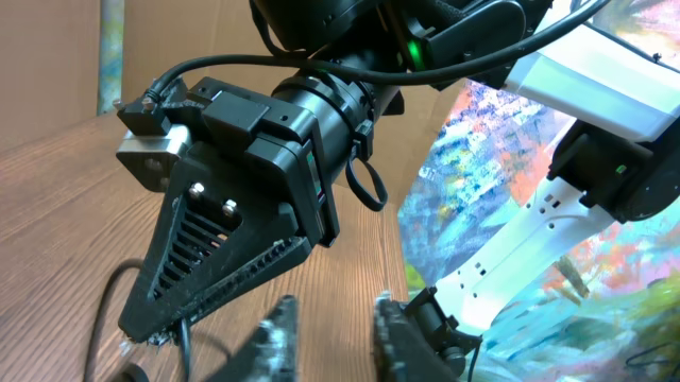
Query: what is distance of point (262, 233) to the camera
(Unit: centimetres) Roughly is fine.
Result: approximately 14 cm
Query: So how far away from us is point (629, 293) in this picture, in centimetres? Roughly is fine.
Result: approximately 108 cm
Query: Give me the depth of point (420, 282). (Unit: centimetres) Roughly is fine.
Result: approximately 112 cm
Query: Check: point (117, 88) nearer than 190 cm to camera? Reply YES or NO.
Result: YES
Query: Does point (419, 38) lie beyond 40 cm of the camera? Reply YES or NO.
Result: NO
